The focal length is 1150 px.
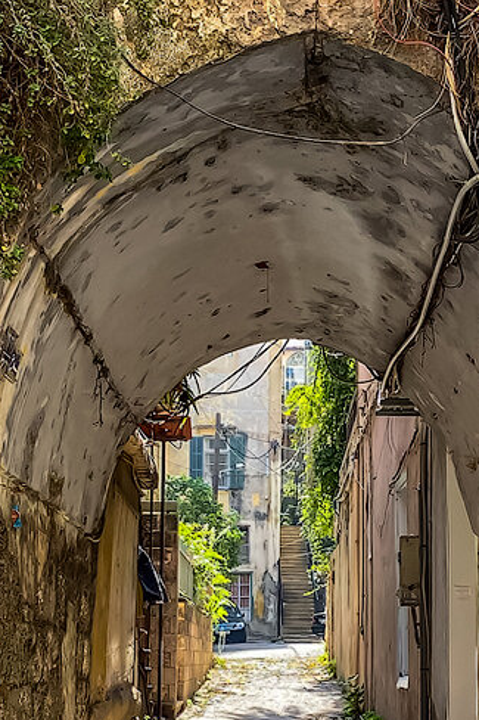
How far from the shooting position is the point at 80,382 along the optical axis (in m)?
5.50

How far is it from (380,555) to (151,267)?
875 cm

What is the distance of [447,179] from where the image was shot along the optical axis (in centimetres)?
452

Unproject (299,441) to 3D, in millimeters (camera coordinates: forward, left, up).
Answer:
(25466, -1344, -1837)

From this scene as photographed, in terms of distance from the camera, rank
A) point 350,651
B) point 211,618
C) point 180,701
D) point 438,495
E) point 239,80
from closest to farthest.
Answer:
point 239,80 < point 438,495 < point 180,701 < point 350,651 < point 211,618

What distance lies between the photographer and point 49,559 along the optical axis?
17.9 feet

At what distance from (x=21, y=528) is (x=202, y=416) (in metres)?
38.7

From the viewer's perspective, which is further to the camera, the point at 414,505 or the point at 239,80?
the point at 414,505

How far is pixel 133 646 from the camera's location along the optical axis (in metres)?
9.61

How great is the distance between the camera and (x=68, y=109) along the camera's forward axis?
3727 millimetres

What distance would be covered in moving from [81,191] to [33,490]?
4.72ft

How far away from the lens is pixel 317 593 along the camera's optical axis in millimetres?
42387

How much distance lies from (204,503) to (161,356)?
98.2ft

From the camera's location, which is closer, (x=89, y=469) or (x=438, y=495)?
(x=89, y=469)

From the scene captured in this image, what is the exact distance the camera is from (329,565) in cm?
2641

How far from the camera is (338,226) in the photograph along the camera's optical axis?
18.4 ft

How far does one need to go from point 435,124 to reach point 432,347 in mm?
2325

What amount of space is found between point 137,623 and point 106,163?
709cm

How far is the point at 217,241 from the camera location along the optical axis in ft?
18.9

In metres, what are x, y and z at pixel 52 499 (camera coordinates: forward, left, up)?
(5.43, 0.89, -0.66)

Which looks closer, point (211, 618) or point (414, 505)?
point (414, 505)

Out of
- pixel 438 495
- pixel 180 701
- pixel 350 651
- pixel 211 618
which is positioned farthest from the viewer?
pixel 211 618

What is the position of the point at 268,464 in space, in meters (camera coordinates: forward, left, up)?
(45.09, -1.16, -4.12)
